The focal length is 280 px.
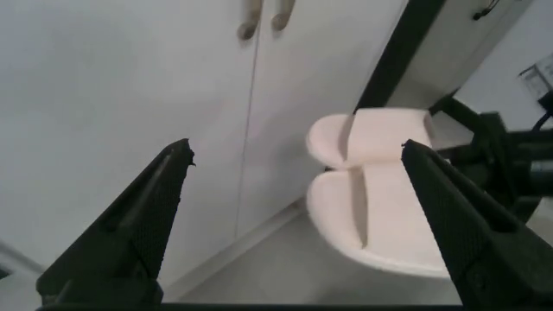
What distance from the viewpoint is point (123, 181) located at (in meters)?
0.282

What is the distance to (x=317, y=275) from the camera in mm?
839

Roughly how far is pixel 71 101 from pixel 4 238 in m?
0.128

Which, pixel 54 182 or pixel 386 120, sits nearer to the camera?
pixel 54 182

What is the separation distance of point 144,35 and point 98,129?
0.087m

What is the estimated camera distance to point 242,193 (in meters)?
0.463

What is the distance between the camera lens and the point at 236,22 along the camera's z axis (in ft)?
0.920

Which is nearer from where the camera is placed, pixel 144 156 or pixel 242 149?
pixel 144 156

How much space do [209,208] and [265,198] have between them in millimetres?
140

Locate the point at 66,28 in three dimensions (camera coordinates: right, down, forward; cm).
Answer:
(-13.9, -8.6, 18.5)

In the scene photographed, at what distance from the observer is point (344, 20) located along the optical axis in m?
0.414

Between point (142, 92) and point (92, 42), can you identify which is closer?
point (92, 42)

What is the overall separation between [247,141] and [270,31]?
0.146 meters

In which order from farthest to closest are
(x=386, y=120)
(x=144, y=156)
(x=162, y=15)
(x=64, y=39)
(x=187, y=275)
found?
1. (x=187, y=275)
2. (x=386, y=120)
3. (x=144, y=156)
4. (x=162, y=15)
5. (x=64, y=39)

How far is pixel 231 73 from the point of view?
12.18 inches

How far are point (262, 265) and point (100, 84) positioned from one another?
71.8 cm

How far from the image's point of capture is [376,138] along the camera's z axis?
0.325m

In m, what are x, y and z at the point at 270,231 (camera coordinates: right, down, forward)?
(-0.010, 0.195, 0.741)

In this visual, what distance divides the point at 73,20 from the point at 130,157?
0.126 meters

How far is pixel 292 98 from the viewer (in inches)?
16.46

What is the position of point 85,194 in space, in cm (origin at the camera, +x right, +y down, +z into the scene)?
(-17.5, 3.4, 25.7)

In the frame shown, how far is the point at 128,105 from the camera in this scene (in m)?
0.244

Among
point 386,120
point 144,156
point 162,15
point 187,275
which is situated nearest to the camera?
point 162,15
